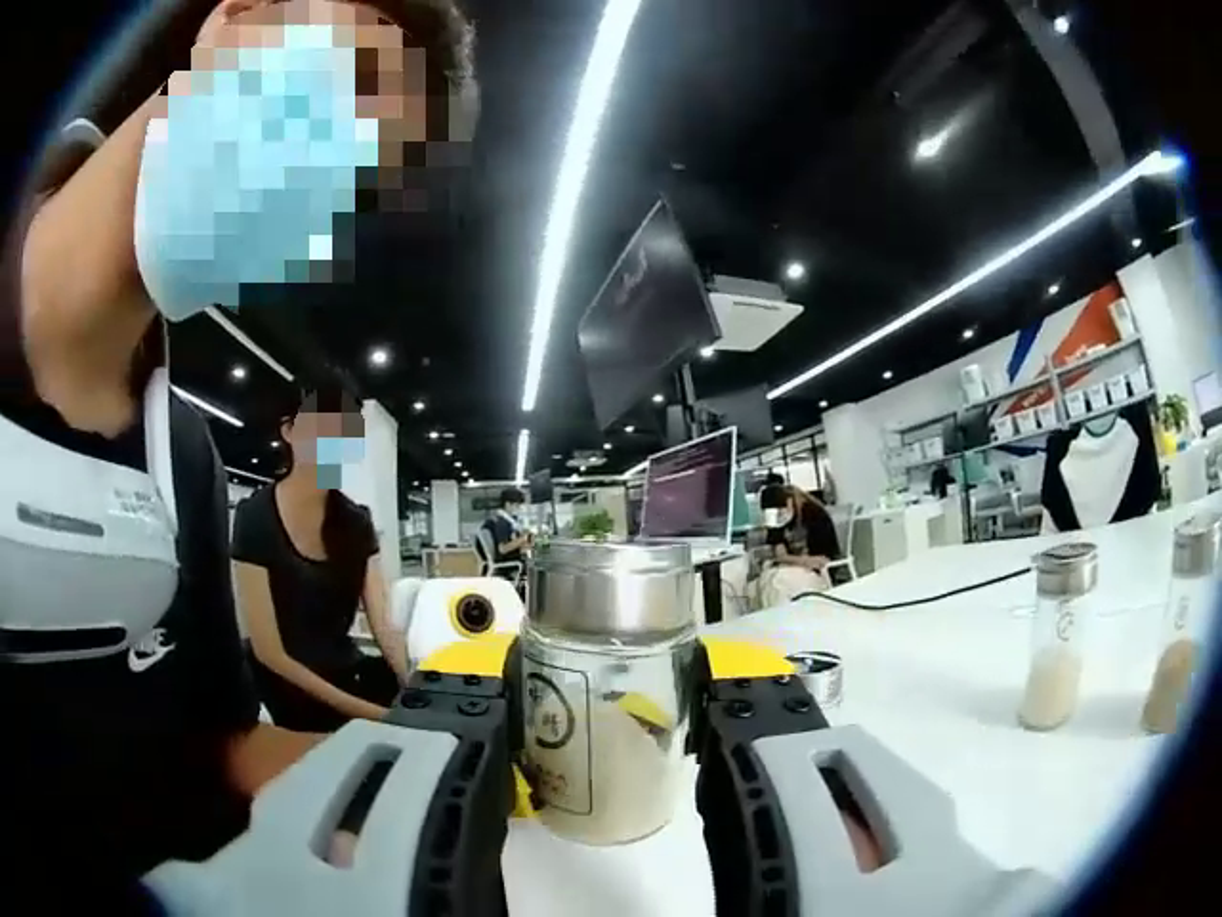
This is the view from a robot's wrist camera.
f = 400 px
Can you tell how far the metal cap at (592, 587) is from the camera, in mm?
Somewhere near 86 millimeters.
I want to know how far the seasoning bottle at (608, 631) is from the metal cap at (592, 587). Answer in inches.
Around 0.4 inches, point to point.
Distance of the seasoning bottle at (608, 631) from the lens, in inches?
That's 3.2 inches.
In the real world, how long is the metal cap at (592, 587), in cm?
It's 4.0 centimeters long.
